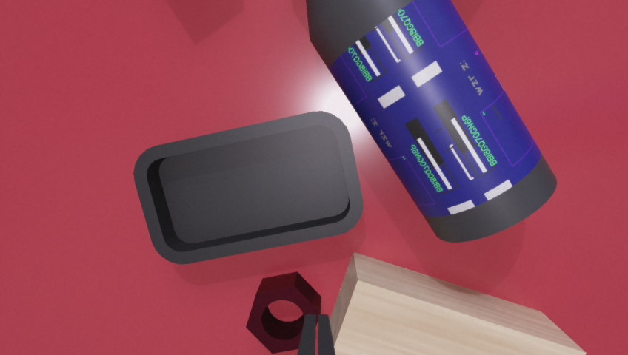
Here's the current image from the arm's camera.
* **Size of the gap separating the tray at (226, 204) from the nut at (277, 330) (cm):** 2.5
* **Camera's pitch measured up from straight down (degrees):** 9
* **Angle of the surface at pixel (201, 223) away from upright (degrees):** 90
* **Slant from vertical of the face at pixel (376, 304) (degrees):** 90
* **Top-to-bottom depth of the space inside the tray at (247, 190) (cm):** 1.5
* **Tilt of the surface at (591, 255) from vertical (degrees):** 90
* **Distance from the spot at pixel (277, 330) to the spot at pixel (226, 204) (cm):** 8.2
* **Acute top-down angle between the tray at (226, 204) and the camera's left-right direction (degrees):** 12
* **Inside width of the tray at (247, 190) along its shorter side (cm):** 5.3
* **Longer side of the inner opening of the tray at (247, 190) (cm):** 10.5
